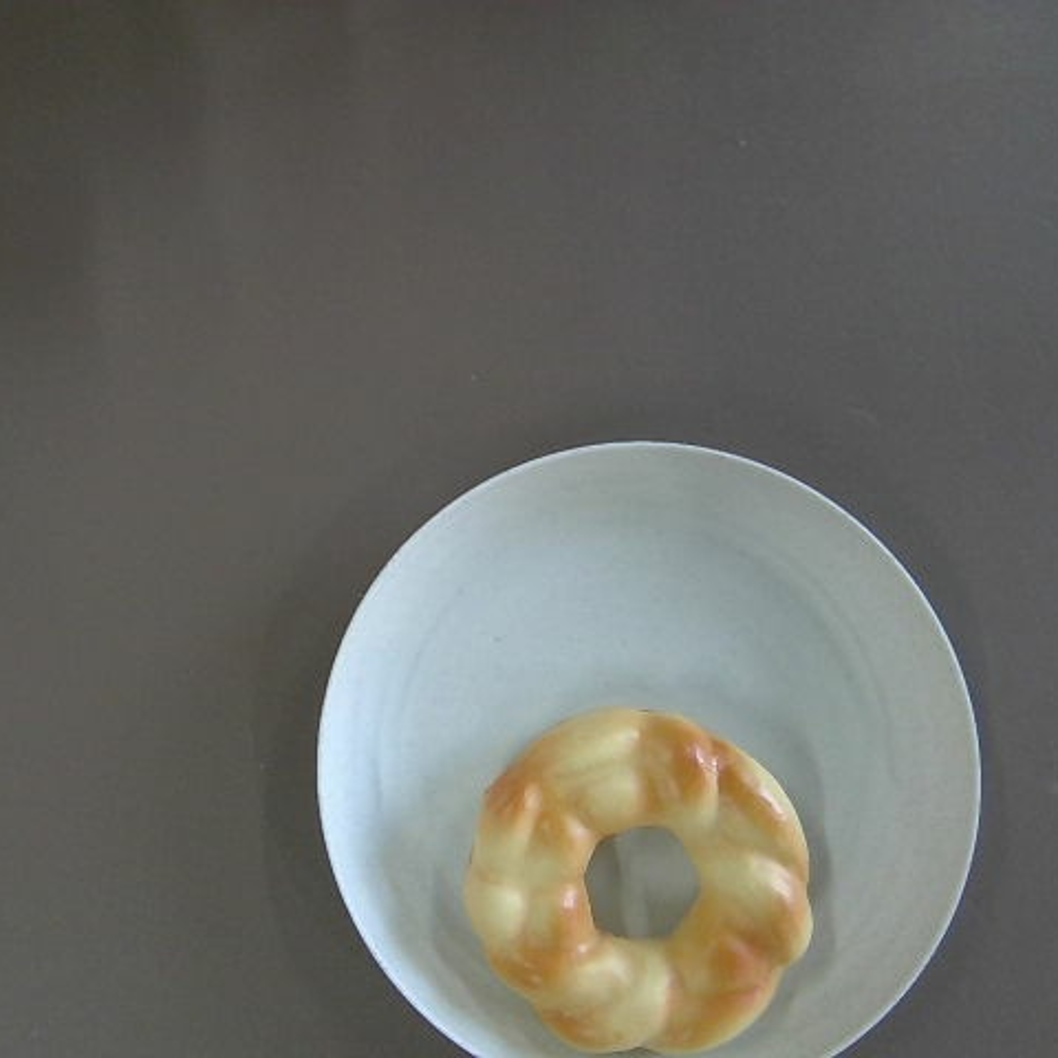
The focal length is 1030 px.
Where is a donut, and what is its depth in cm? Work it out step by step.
Pixel: (609, 772)
Opposite edges: (518, 760), (765, 1006)
Apparent size = √((765 - 518)² + (1006 - 760)²) = 349 px
Real size ≈ 10.0 cm
Distance from the camera = focal length · real size / apparent size = 1030 · 10.0 / 349 = 29.5 cm
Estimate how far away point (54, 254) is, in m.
0.362
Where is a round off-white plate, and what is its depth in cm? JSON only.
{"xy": [677, 578], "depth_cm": 34.1}
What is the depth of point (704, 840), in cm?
31.1
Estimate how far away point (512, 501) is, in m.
0.336
